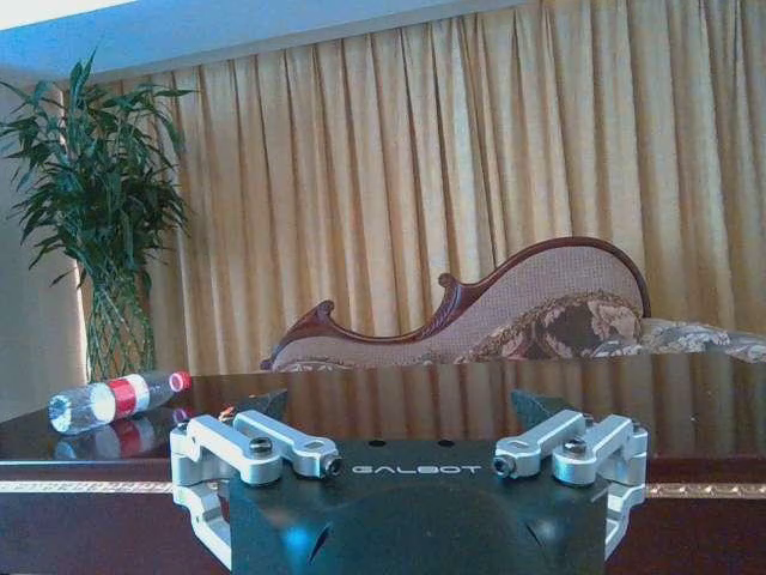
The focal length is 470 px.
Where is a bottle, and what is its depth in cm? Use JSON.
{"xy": [114, 399], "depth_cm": 67.5}
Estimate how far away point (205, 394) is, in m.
0.812
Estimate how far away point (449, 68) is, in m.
2.508
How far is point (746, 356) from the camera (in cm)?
111.0
